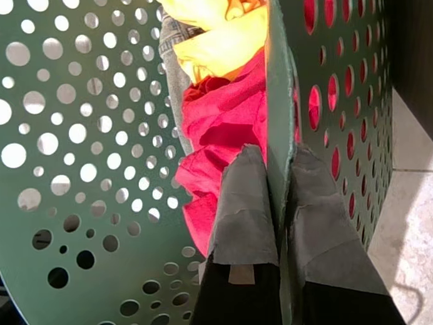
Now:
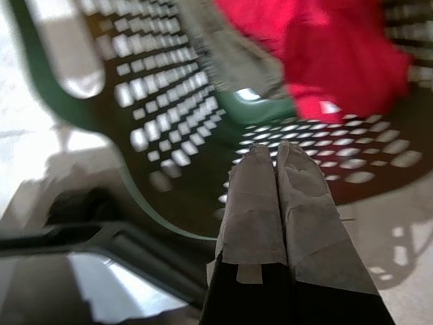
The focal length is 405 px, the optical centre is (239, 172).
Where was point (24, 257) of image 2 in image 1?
out of view
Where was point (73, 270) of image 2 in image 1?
out of view
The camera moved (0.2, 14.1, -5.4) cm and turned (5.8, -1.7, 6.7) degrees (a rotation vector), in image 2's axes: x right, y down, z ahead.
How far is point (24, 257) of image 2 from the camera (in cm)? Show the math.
Same point in image 1: out of view, so can't triangulate
Depth by eye ≈ 44.0 cm
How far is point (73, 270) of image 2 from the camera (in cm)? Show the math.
Same point in image 1: out of view, so can't triangulate
Depth by eye ≈ 43.4 cm
